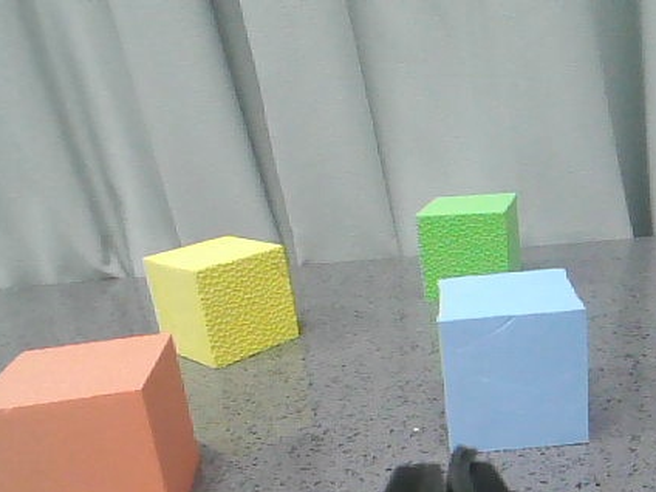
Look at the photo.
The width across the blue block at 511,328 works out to 0.058 m.
